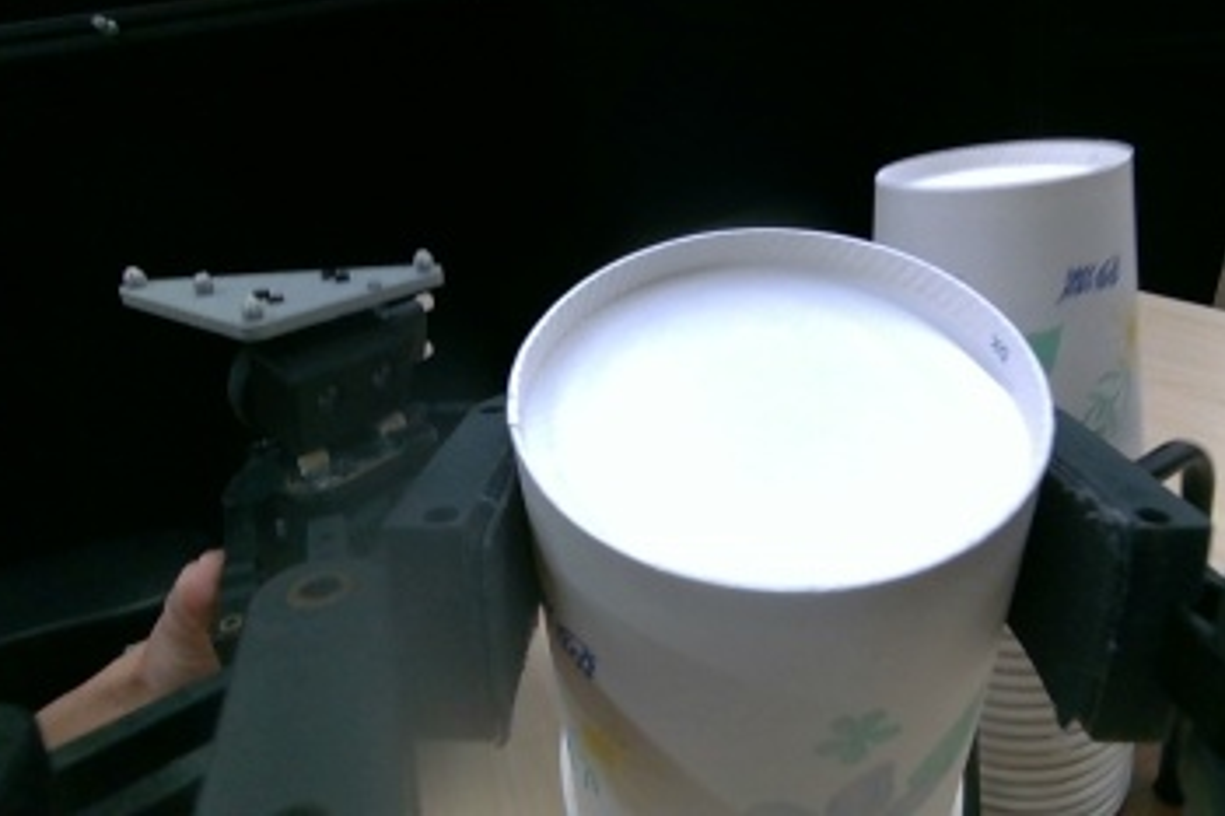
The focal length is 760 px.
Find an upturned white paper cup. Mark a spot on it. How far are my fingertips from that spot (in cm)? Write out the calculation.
Where the fingertips would meet: pixel (751, 439), depth ≈ 11.2 cm
Upturned white paper cup: pixel (785, 432), depth ≈ 7.9 cm
Ahead = object depth - fingertip depth = 7.9 - 11.2 = -3.3 cm
Right of the fingertips ≈ 0.1 cm
Down from the fingertips ≈ -0.3 cm
Distance = sqrt(ahead^2 + right^2 + down^2) = sqrt((-3.3)^2 + 0.1^2 + (-0.3)^2) = 3.3 cm
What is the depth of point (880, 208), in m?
0.174
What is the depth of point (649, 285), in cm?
9.4
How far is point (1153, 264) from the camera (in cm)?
132.3
